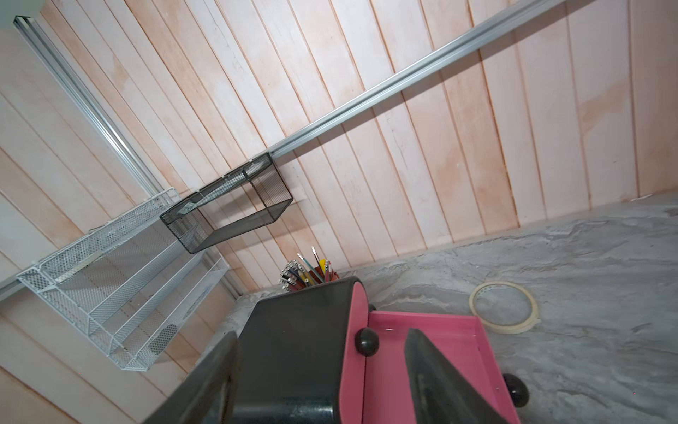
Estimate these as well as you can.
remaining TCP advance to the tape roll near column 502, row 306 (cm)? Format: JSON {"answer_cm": 23}
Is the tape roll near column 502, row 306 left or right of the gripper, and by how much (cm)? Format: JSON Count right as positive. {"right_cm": 30}
